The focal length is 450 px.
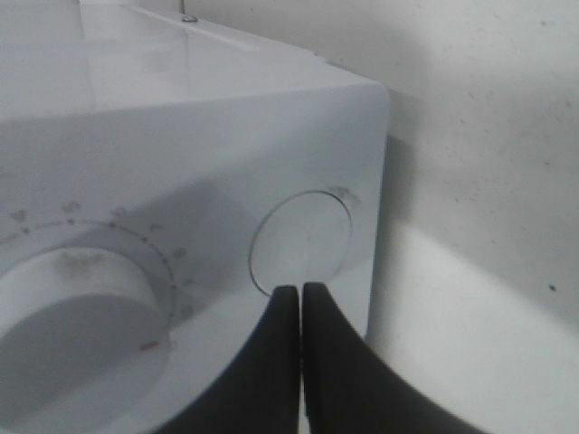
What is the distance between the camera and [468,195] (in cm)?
13.5

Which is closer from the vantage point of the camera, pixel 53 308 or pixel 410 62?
pixel 53 308

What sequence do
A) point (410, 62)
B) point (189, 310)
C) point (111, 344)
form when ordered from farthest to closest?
point (410, 62) → point (189, 310) → point (111, 344)

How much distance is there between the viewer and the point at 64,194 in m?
0.091

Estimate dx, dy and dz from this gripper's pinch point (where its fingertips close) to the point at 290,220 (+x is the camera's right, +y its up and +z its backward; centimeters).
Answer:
(0.0, 2.6, -0.2)

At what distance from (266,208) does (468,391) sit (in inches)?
3.58

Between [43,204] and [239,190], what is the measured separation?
4.2cm

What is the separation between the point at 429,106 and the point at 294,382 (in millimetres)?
98

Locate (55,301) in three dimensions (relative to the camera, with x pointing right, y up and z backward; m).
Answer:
(-0.044, -0.019, -0.085)

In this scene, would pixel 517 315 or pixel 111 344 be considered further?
pixel 517 315

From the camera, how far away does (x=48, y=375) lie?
0.294ft

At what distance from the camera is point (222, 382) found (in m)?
0.073

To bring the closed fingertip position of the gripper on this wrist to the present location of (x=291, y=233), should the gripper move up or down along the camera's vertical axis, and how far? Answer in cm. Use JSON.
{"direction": "up", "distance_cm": 2.2}

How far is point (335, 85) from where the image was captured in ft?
0.400

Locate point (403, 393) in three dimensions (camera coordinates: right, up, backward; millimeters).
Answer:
(18, -31, -73)

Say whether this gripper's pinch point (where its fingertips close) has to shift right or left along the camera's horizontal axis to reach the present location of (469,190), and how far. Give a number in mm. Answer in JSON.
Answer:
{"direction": "right", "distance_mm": 53}

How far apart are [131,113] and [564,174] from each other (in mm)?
99

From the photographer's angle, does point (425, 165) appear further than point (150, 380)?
Yes

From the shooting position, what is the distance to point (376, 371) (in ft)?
0.262

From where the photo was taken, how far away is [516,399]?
129 millimetres

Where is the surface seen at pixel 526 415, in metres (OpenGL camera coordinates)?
(0.066, -0.060, -0.127)

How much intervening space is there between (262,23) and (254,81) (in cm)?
12.3

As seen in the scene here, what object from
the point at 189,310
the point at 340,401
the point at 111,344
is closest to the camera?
the point at 340,401

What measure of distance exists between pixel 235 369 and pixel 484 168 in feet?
0.295

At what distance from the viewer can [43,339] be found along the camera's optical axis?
0.282ft

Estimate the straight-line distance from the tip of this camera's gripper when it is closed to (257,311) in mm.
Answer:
14

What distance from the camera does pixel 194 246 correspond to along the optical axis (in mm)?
111
